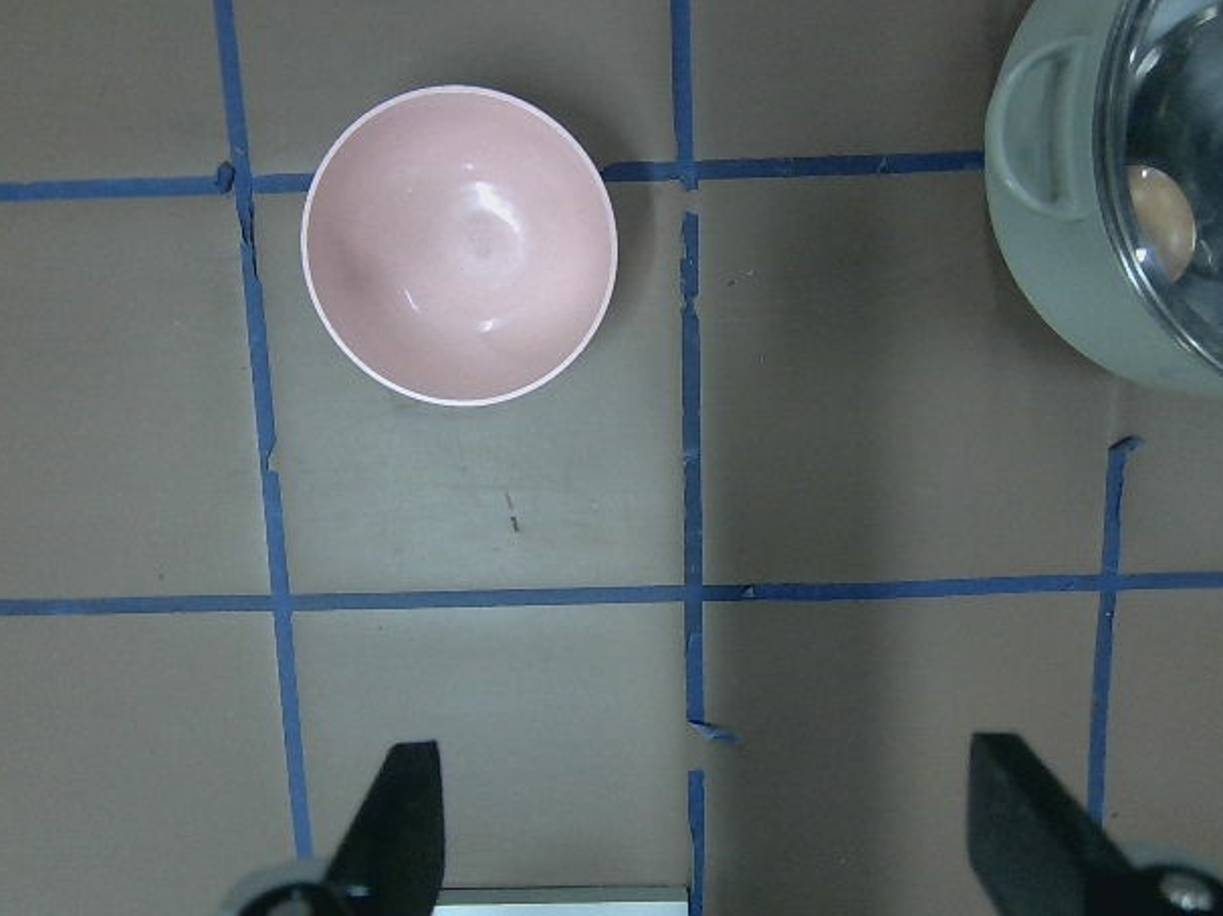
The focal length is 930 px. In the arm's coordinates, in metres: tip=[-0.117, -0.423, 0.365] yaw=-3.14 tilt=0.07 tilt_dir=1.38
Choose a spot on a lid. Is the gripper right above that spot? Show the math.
Lid: at (1183, 69)
Spot straight below the gripper: (657, 426)
Gap right in the picture ~ 0.251 m
Gap up in the picture ~ 0.178 m
Picture right, in the arm's axes = (cos(yaw), sin(yaw)) = (cos(-3.14), sin(-3.14)) = (-1.000, -0.002)
Picture up, in the arm's axes = (-sin(yaw), cos(yaw)) = (0.002, -1.000)
Move = gap right * picture right + gap up * picture up = 0.251 * (-1.000, -0.002) + 0.178 * (0.002, -1.000) = (-0.251, -0.179) m
Goal = tip + move = (-0.117, -0.423) + (-0.251, -0.179) = (-0.368, -0.602) m
Distance to move = sqrt((-0.251)**2 + (-0.179)**2) = 0.308 m
Lined up (within 0.02 m)? 0.308 >= 0.02, so no
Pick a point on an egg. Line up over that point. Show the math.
Egg: at (1161, 208)
Spot straight below the gripper: (657, 426)
Gap right in the picture ~ 0.224 m
Gap up in the picture ~ 0.111 m
Picture right, in the arm's axes = (cos(yaw), sin(yaw)) = (cos(-3.14), sin(-3.14)) = (-1.000, -0.002)
Picture up, in the arm's axes = (-sin(yaw), cos(yaw)) = (0.002, -1.000)
Move = gap right * picture right + gap up * picture up = 0.224 * (-1.000, -0.002) + 0.111 * (0.002, -1.000) = (-0.224, -0.111) m
Goal = tip + move = (-0.117, -0.423) + (-0.224, -0.111) = (-0.341, -0.534) m
Distance to move = sqrt((-0.224)**2 + (-0.111)**2) = 0.250 m
Lined up already (within 0.02 m)? 0.250 >= 0.02, so no
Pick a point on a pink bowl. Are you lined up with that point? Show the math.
Pink bowl: at (457, 214)
Spot straight below the gripper: (657, 426)
Gap right in the picture ~ -0.105 m
Gap up in the picture ~ 0.116 m
Picture right, in the arm's axes = (cos(yaw), sin(yaw)) = (cos(-3.14), sin(-3.14)) = (-1.000, -0.002)
Picture up, in the arm's axes = (-sin(yaw), cos(yaw)) = (0.002, -1.000)
Move = gap right * picture right + gap up * picture up = -0.105 * (-1.000, -0.002) + 0.116 * (0.002, -1.000) = (0.105, -0.116) m
Goal = tip + move = (-0.117, -0.423) + (0.105, -0.116) = (-0.012, -0.539) m
Distance to move = sqrt(0.105**2 + (-0.116)**2) = 0.156 m
Lined up (within 0.02 m)? 0.156 >= 0.02, so no
